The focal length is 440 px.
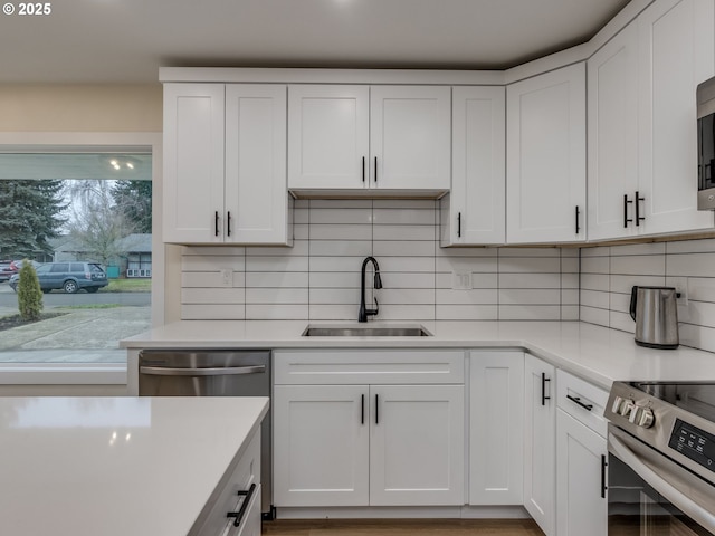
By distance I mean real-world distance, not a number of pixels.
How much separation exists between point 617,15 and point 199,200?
213cm

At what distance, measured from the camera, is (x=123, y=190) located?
280 cm

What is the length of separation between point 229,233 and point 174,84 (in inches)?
33.3

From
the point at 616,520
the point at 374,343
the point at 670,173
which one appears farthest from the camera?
the point at 374,343

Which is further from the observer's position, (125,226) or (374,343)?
(125,226)

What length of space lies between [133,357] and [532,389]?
6.06 feet

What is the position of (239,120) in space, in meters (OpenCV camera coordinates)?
(-0.63, -0.79, 2.32)

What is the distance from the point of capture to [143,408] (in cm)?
105

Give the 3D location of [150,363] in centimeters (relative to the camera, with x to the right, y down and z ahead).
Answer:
(-97, 45, 203)

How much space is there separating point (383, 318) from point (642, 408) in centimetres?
164

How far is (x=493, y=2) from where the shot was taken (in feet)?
6.12

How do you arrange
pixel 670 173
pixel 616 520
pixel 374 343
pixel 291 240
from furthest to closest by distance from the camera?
pixel 291 240 → pixel 374 343 → pixel 670 173 → pixel 616 520

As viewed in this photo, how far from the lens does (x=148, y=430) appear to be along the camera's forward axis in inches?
35.9

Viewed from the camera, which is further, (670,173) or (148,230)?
(148,230)

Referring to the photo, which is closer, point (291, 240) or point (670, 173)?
point (670, 173)

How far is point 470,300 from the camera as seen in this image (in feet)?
8.83

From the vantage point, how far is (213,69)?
7.55ft

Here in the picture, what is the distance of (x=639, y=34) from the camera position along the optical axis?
1.67 metres

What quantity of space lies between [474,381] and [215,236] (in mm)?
1519

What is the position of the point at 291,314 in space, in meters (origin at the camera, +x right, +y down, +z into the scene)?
(-0.41, 0.28, 2.67)

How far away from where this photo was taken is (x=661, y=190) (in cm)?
153

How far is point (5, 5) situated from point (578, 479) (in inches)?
121

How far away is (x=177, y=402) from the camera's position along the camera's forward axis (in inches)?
43.8
